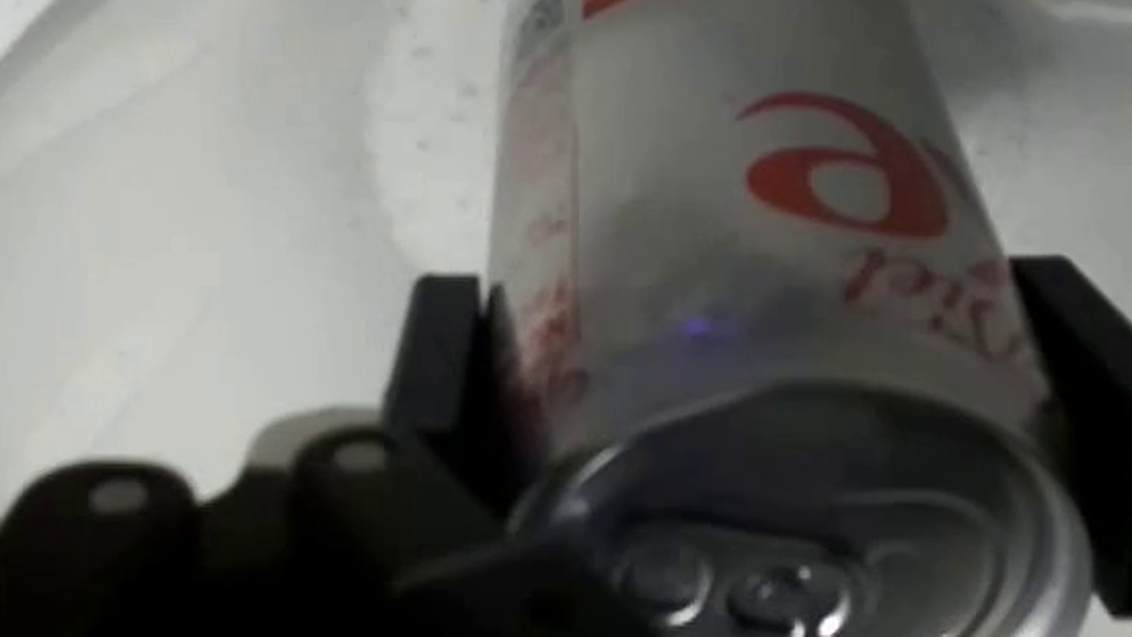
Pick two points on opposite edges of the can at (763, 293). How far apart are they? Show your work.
Physical size: about 4.9 cm
Edges: (499, 358), (994, 238)
Size in the image = sqrt((994 - 499)^2 + (358 - 238)^2) = 509 px
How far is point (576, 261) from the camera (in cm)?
14.4
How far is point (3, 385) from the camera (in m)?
0.192
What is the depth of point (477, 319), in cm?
15.3
